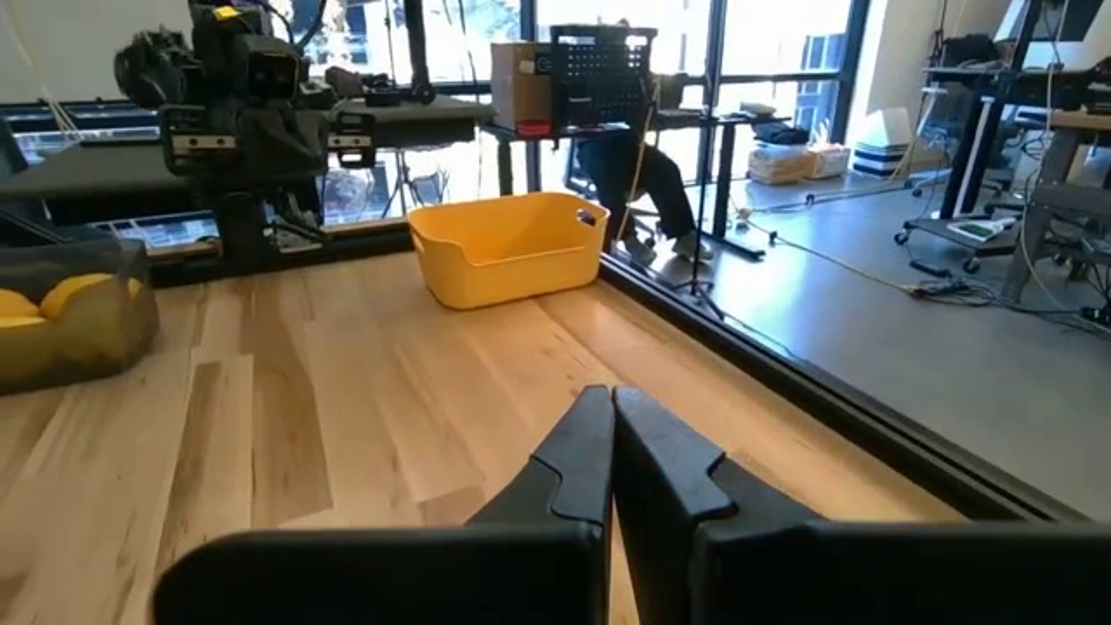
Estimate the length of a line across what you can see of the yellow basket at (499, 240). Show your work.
True size ≈ 19.2 cm
Edge pixels: (420, 262), (604, 236)
Size in pixels = √((604 - 420)² + (262 - 236)²) = 186 px
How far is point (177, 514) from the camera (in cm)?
32.3
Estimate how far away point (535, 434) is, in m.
0.39
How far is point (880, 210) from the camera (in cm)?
399.6
